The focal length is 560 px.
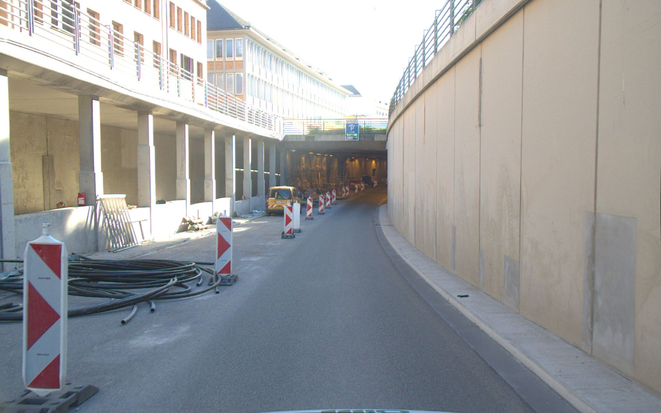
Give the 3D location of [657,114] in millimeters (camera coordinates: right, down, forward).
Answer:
(2480, -652, 4289)

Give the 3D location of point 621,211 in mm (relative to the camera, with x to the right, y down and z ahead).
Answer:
(2487, 66, 4846)

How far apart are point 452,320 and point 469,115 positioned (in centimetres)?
409

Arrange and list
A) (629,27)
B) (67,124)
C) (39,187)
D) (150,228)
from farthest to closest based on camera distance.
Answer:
(67,124) → (39,187) → (150,228) → (629,27)

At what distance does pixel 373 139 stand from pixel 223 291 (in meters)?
36.5

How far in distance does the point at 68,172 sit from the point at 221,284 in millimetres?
15819

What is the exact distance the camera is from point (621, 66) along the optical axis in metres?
4.83

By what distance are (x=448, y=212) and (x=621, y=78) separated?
735cm

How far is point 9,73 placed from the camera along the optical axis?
1102 cm

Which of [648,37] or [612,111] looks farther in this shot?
[612,111]

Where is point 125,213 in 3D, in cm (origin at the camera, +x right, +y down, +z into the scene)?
(-615, 30, 1624)

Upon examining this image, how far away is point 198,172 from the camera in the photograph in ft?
132

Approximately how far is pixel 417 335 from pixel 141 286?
4.92 m

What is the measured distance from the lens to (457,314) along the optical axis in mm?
7744

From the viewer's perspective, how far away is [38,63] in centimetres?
1118

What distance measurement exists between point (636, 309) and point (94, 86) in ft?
43.6

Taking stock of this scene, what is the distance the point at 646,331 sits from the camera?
14.7ft

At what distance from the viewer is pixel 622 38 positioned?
4.79 metres

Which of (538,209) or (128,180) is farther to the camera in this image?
(128,180)

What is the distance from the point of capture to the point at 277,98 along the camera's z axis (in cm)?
7877

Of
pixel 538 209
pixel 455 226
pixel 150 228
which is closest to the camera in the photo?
pixel 538 209

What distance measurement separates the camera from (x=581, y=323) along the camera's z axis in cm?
562

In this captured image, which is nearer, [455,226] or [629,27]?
[629,27]
